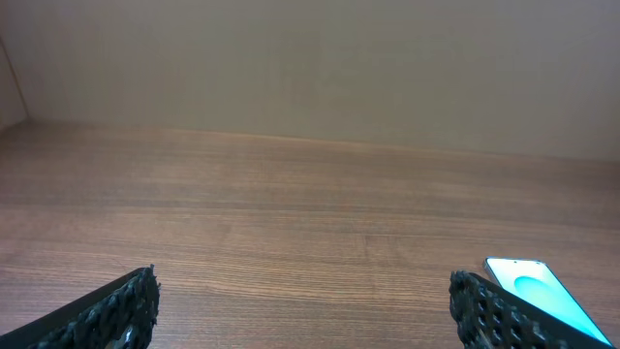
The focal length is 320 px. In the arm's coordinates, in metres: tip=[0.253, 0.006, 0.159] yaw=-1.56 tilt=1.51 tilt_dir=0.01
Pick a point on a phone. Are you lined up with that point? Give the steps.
Phone: pixel (524, 276)
Where the gripper would land, going straight down: below the image
Gap right in the image ≈ 0.245 m
Gap up in the image ≈ 0.173 m
Image right, in the arm's axes = (cos(yaw), sin(yaw)) = (cos(-1.56), sin(-1.56)) = (0.011, -1.000)
Image up, in the arm's axes = (-sin(yaw), cos(yaw)) = (1.000, 0.011)
Move = gap right × image right + gap up × image up = 0.245 × (0.011, -1.000) + 0.173 × (1.000, 0.011) = (0.176, -0.243) m
Goal = tip + move = (0.253, 0.006) + (0.176, -0.243) = (0.429, -0.237) m
Distance to move = √(0.176² + (-0.243)²) = 0.300 m
Lined up (within 0.02 m)? 0.300 ≥ 0.02, so no
